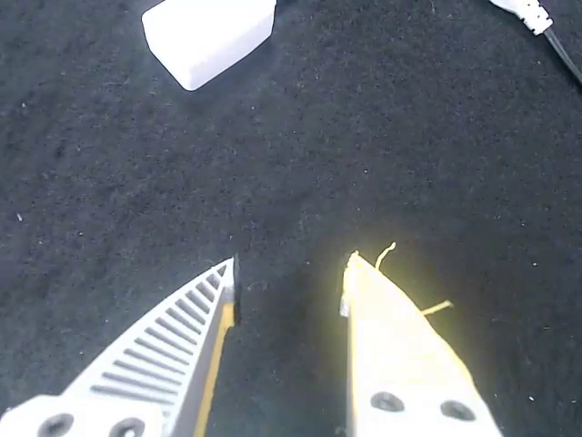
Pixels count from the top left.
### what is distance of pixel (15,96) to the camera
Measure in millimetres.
168 mm

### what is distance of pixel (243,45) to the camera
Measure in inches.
6.9 in

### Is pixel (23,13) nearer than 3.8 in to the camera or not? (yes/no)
no

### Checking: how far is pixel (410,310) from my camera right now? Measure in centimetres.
10.1 cm

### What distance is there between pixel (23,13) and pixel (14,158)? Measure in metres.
0.067 m

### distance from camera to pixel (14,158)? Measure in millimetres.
162 mm

